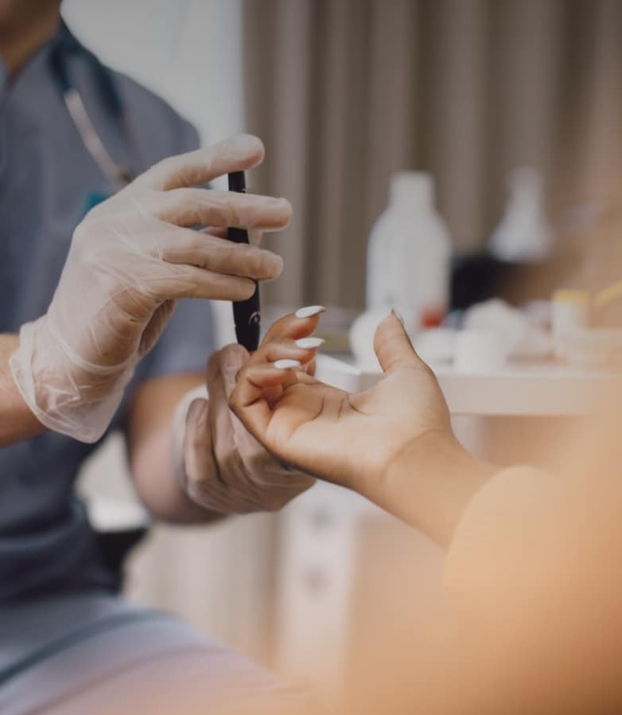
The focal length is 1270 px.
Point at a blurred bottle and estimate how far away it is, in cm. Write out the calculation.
Pixel: (410, 254)
Endpoints: (408, 171), (411, 332)
Size in the image = √((411 - 408)² + (332 - 171)²) = 161 px
Physical size ≈ 15.0 cm
Depth = focal length × physical size / size in the image = 1270 × 15.0 / 161 = 118.3 cm
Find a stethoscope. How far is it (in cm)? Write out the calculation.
Pixel: (81, 111)
Endpoints: (60, 29), (124, 185)
Size in the image = √((124 - 60)² + (185 - 29)²) = 169 px
Physical size ≈ 14.9 cm
Depth = focal length × physical size / size in the image = 1270 × 14.9 / 169 = 112.0 cm
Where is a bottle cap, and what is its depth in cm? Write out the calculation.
Pixel: (412, 188)
Endpoints: (390, 185), (433, 190)
Size in the image = √((433 - 390)² + (190 - 185)²) = 43 px
Physical size ≈ 4.2 cm
Depth = focal length × physical size / size in the image = 1270 × 4.2 / 43 = 124.0 cm
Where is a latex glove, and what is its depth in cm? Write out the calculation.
Pixel: (139, 281)
Endpoints: (32, 410), (261, 142)
Size in the image = √((261 - 32)² + (410 - 142)²) = 353 px
Physical size ≈ 24.2 cm
Depth = focal length × physical size / size in the image = 1270 × 24.2 / 353 = 87.1 cm
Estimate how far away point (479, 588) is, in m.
0.743
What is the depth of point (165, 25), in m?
0.962
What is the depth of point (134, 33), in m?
0.954
